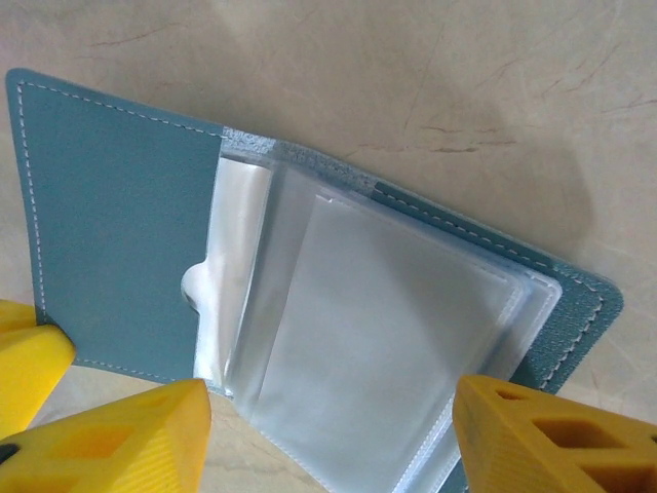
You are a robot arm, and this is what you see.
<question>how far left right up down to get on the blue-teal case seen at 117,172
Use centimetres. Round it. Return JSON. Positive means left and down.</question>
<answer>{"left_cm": 6, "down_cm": -4}</answer>
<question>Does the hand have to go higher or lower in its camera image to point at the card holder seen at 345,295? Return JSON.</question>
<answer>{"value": "up"}</answer>
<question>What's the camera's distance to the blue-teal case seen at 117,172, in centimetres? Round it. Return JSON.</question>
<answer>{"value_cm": 11}</answer>
